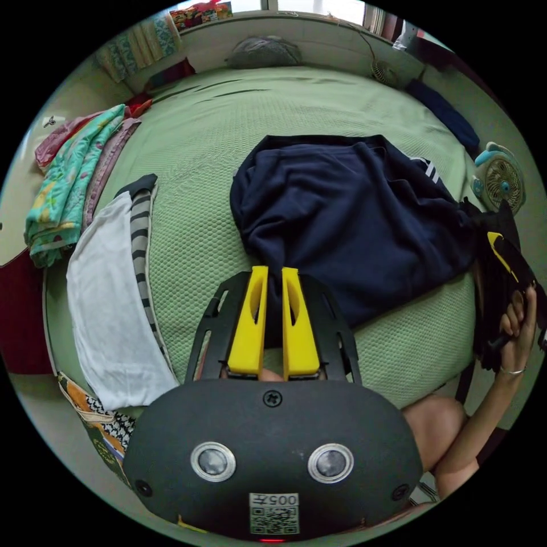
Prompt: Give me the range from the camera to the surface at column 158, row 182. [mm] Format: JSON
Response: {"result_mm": 255}

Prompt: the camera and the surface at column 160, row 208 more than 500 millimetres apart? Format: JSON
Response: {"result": false}

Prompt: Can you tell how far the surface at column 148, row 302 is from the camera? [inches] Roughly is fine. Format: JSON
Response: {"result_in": 8}

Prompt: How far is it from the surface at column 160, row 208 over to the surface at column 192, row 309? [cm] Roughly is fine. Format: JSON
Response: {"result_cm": 21}

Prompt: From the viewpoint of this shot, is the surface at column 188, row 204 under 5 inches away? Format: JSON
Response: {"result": false}

